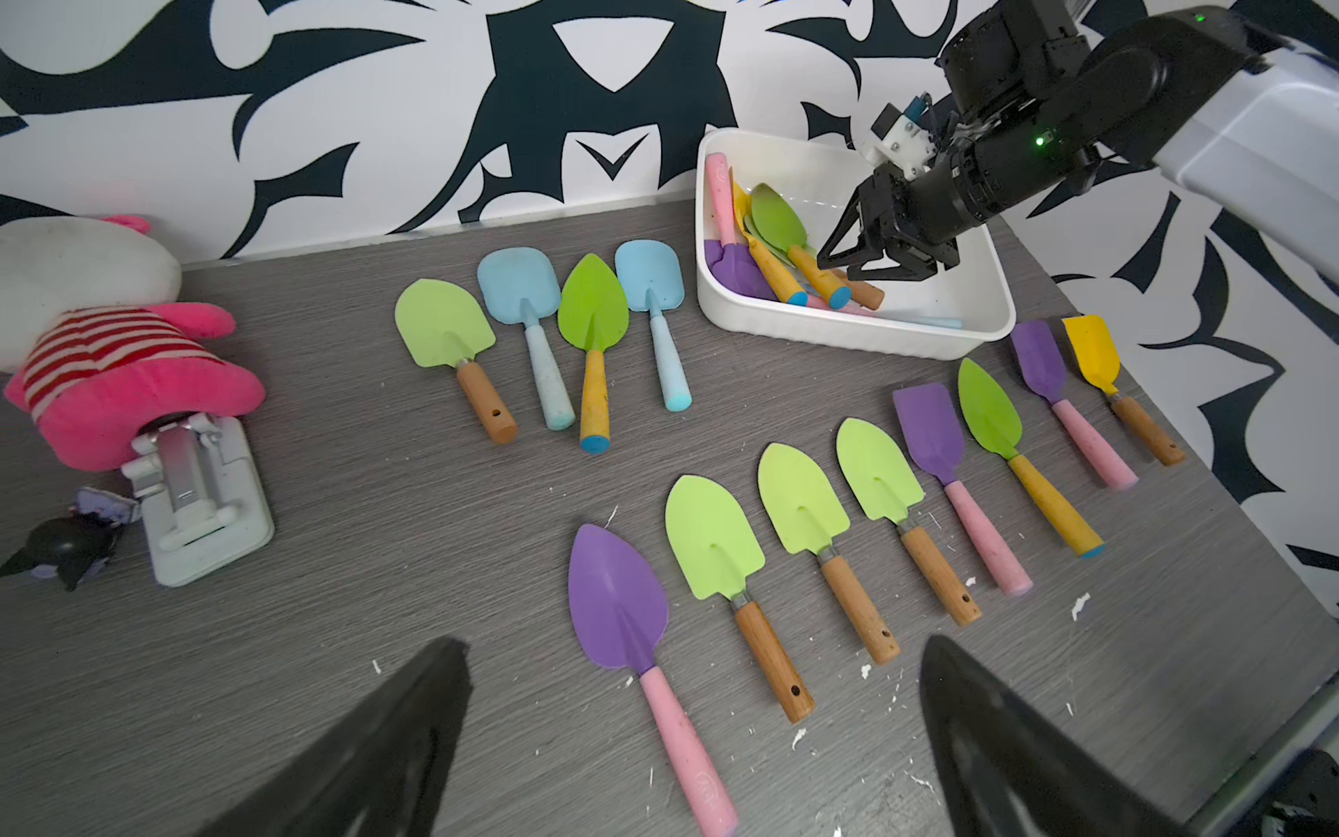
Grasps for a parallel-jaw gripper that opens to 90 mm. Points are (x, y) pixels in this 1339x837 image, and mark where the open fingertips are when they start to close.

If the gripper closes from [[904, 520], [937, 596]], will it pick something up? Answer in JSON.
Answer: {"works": false, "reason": "too_narrow"}

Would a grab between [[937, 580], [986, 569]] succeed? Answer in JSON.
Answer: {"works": false, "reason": "finger_hits_object"}

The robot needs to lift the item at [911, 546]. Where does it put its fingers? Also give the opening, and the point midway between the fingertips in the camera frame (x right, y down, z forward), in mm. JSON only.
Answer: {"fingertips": [[889, 565], [948, 550]], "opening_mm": 65, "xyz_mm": [215, 132, 425]}

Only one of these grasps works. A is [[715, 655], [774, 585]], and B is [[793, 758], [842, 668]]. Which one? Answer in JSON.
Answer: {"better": "A", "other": "slips"}

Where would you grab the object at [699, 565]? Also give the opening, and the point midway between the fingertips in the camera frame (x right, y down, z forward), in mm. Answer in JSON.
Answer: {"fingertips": [[728, 647], [766, 596]], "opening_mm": 49, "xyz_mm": [52, 164, 375]}

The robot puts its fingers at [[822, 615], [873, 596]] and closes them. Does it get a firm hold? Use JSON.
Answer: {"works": true}

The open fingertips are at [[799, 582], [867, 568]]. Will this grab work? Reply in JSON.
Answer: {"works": true}

